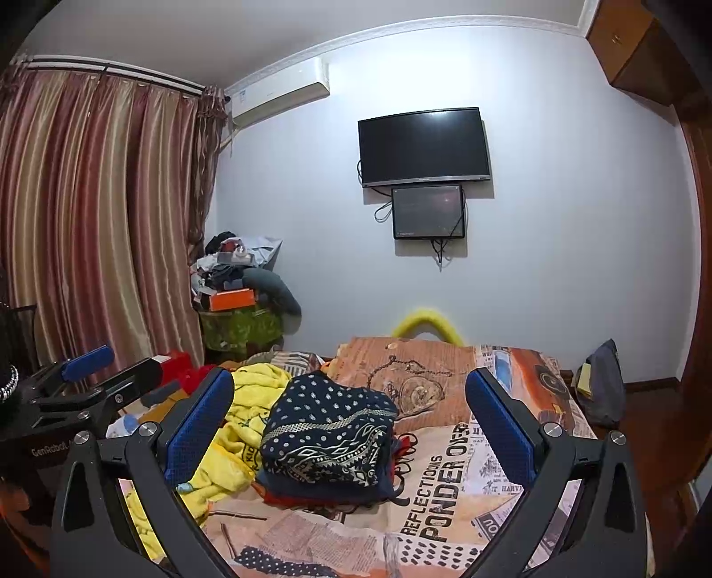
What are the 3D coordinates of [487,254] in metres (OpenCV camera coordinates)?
(0.783, -0.220, 1.368)

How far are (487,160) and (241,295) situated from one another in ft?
5.263

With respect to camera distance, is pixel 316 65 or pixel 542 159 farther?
pixel 316 65

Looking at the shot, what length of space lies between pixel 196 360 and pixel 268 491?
1576 millimetres

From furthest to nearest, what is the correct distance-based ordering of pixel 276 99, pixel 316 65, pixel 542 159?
pixel 276 99
pixel 316 65
pixel 542 159

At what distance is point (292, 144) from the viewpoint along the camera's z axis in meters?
1.747

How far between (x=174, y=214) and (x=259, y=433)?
1.786 m

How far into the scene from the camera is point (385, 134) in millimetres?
1406

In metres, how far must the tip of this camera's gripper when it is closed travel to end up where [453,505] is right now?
0.398

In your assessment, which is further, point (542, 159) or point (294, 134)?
point (294, 134)

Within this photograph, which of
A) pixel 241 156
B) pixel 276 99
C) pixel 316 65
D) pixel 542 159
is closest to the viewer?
pixel 542 159

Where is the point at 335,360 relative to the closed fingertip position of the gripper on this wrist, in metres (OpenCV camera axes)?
(-0.033, 0.163, 0.676)

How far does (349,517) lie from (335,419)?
7.09 inches

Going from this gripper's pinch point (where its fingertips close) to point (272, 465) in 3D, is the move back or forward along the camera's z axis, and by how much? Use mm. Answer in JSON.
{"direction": "forward", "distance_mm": 244}

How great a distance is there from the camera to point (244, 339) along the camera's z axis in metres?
1.606

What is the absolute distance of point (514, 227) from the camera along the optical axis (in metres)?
1.276

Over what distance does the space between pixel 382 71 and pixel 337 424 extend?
1964 millimetres

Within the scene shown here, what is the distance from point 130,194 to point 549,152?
2655 mm

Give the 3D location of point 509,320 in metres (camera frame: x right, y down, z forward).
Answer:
(0.934, 0.152, 1.374)

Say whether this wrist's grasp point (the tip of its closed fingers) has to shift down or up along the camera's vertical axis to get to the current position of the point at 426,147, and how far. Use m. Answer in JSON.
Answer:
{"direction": "up", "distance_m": 0.851}

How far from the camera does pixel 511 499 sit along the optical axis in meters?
0.292

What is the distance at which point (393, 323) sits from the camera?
66.02 inches

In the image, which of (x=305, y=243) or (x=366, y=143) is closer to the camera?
(x=366, y=143)

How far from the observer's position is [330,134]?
161.8cm

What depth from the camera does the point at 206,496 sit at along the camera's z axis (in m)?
0.379

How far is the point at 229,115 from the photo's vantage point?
1.921 meters

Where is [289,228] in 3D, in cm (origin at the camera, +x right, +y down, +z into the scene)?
(-40.1, -46.1, 186.9)
